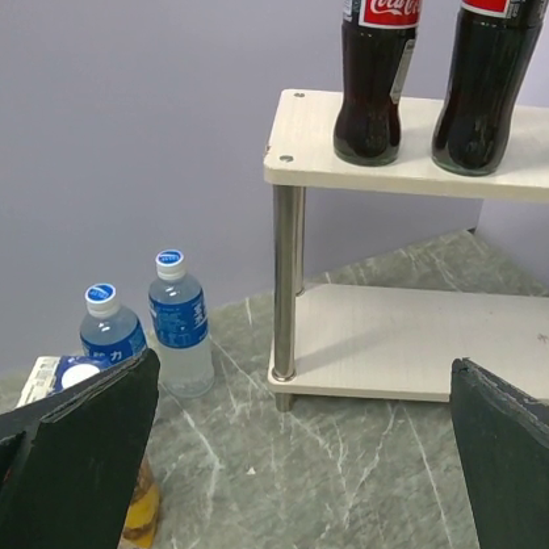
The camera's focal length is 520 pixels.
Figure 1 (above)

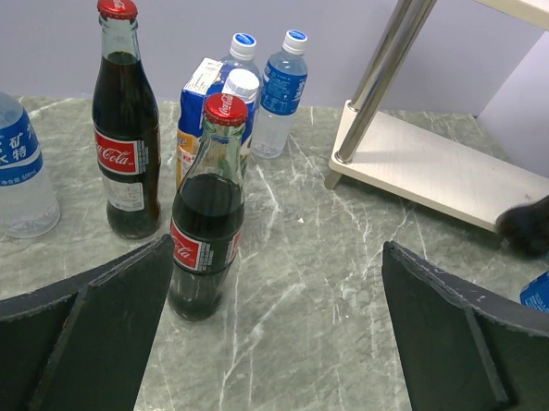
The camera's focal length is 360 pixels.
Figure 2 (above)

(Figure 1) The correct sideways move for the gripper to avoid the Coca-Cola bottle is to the left.
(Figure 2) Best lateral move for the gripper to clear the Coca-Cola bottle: right.
